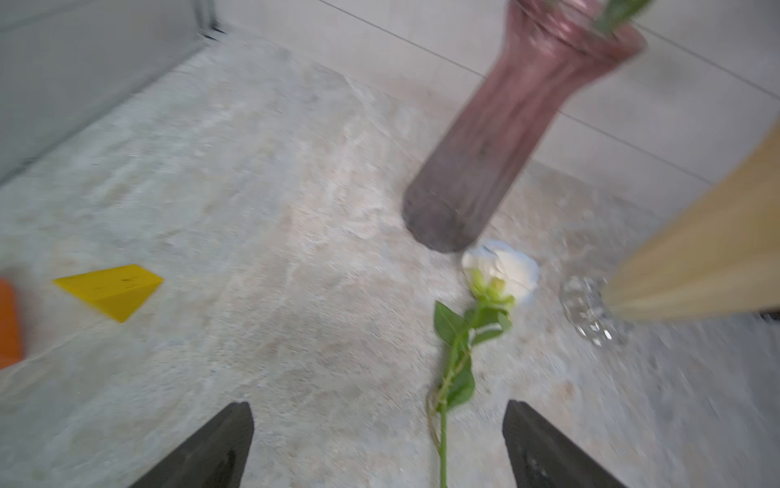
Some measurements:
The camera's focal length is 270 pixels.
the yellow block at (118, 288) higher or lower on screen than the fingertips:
Higher
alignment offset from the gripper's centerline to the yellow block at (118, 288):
Left 187 millimeters; down 20 millimeters
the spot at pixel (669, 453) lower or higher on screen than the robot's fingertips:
Lower
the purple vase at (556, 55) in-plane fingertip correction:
Right 124 millimeters; up 118 millimeters
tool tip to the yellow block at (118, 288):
214 millimeters
